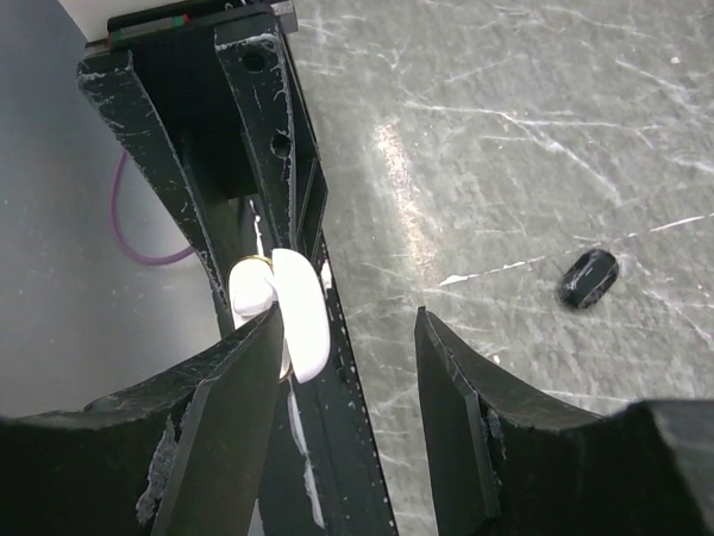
The camera is separated from the case near 299,312 by 179 mm.
Pixel 150,459 appears at a camera distance of 61 mm.
Pixel 693,341 and the case near 299,312 sit about 462 mm from each other.
Pixel 250,371 sits 110 mm from the camera.
Pixel 693,341 sits 462 mm from the camera.
Of pixel 440,338 and pixel 22,291, the one nearer the lens is pixel 440,338.
